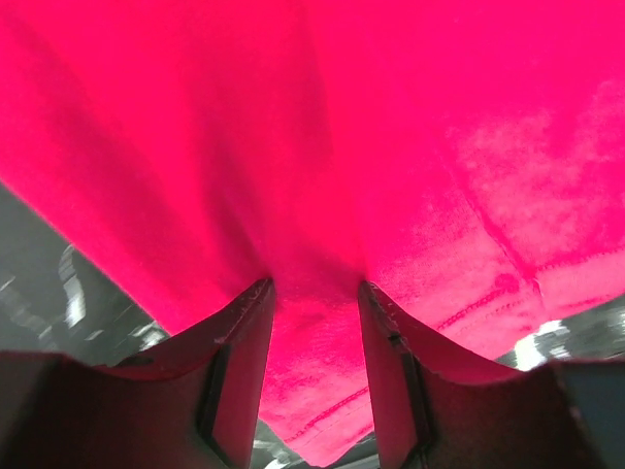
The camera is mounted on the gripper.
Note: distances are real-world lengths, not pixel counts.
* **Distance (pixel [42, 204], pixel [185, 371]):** 9.0 centimeters.
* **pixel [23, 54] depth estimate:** 10.6 centimeters.
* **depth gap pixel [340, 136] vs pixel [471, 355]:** 4.2 centimeters.
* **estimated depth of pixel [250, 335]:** 11.6 centimeters.
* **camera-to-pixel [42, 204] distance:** 12.4 centimeters.
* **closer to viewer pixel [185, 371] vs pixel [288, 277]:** Pixel [185, 371].
